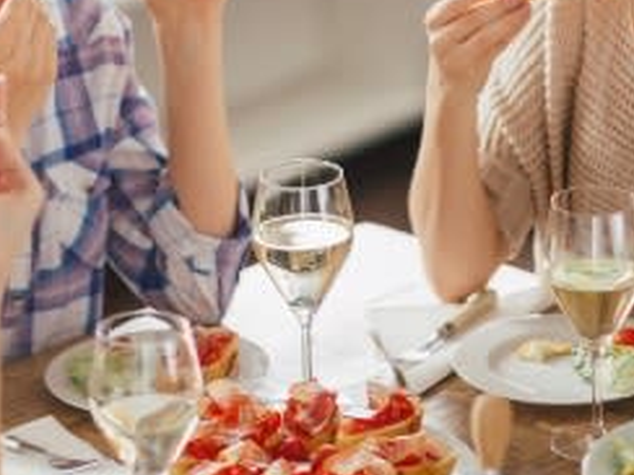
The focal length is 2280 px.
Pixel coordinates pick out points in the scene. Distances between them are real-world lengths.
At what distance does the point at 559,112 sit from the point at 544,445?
578mm

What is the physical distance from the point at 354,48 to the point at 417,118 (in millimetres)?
203

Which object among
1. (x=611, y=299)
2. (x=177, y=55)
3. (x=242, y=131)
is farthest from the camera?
(x=242, y=131)

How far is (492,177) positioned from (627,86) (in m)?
0.17

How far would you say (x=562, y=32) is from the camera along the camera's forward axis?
2454 millimetres

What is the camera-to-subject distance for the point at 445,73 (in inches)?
89.3

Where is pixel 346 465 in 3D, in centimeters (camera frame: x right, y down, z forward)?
(2, 18, 183)

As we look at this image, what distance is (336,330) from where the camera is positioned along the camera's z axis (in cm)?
220

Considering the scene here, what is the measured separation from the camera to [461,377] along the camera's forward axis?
81.8 inches

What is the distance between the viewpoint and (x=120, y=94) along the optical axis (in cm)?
238

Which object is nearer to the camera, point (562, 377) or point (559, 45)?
point (562, 377)

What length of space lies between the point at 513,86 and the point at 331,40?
2.53 m

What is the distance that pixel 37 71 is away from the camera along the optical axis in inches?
80.8

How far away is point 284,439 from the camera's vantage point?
1.90 m

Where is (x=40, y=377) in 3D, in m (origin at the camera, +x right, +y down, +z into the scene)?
(-0.26, 0.13, 2.12)

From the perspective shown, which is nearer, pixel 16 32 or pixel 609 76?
pixel 16 32

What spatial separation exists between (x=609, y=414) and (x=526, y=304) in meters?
0.25

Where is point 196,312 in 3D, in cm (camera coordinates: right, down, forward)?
(-12, 8, 228)

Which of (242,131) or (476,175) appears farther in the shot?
(242,131)

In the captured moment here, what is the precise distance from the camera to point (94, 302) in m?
2.33

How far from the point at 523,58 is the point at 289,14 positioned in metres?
2.45

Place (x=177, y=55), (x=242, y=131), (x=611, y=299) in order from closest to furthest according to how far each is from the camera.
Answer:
(x=611, y=299)
(x=177, y=55)
(x=242, y=131)

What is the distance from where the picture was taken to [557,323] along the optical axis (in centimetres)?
217
